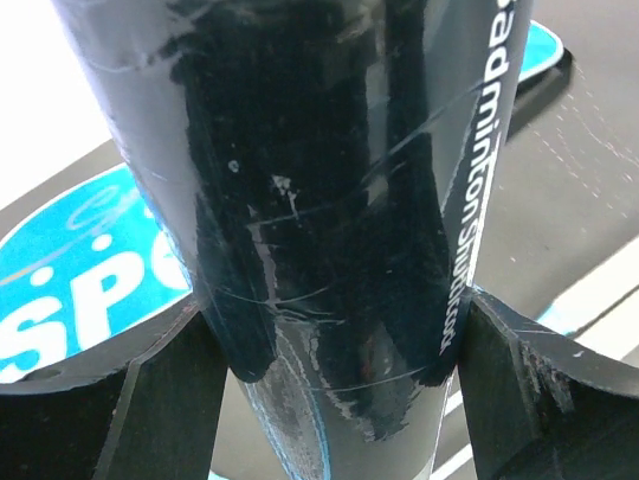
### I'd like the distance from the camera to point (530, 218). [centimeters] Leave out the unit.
40

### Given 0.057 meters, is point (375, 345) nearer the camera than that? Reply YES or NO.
NO

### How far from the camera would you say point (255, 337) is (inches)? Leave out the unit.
4

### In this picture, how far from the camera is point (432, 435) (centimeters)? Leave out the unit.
14

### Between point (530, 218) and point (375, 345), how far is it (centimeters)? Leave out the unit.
36

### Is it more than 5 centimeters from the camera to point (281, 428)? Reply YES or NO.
YES

